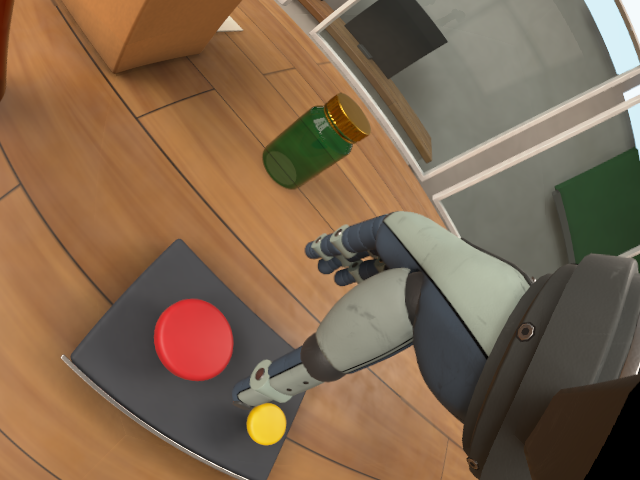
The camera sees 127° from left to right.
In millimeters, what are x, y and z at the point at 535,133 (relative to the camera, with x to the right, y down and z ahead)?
(1559, -771, 1574)

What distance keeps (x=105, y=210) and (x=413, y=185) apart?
790 mm

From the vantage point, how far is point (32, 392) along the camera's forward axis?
0.103m

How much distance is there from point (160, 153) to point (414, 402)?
1.696 ft

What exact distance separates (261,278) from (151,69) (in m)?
0.292

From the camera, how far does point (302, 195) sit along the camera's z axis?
0.400 metres

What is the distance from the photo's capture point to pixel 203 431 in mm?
164

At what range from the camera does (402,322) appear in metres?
0.075

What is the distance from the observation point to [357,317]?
8.0 cm

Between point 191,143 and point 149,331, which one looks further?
point 191,143

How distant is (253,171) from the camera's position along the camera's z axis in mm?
344

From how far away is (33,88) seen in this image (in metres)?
0.149

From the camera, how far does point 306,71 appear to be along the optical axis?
0.584 meters

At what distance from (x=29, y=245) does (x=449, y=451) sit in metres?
0.738

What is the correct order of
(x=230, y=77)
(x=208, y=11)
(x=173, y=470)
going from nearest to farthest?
(x=173, y=470) → (x=208, y=11) → (x=230, y=77)

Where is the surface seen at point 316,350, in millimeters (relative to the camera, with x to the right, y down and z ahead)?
(-1, 36, 90)

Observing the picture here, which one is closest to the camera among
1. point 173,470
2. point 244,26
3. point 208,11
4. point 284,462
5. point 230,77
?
point 173,470

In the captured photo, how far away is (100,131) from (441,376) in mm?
311

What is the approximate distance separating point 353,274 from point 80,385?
0.211m

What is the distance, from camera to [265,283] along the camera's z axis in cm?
29.7

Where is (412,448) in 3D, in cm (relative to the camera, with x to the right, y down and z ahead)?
(15.3, 34.4, 37.1)

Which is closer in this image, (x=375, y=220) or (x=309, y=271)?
(x=375, y=220)

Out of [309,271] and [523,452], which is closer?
[523,452]
